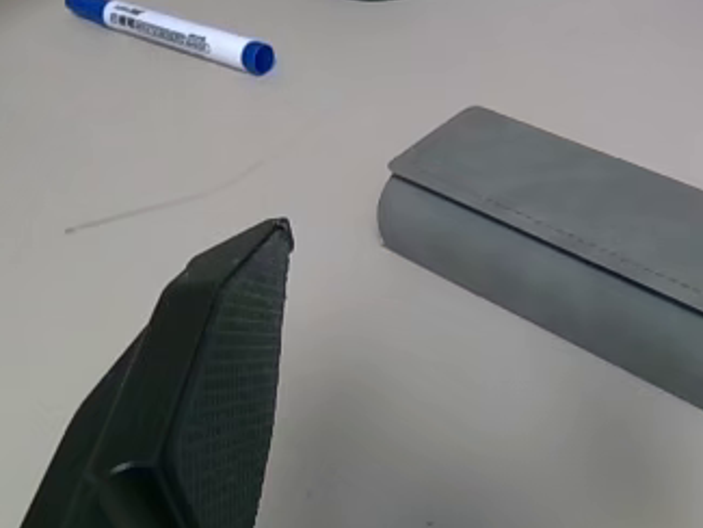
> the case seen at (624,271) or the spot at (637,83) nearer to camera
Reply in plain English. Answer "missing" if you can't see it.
It's the case seen at (624,271).
